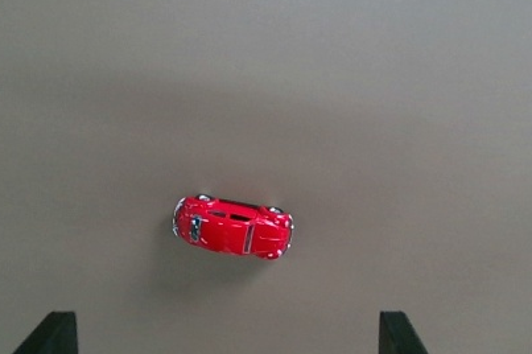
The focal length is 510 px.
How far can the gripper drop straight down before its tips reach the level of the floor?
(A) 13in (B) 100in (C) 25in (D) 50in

(A)

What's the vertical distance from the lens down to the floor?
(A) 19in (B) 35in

(A)

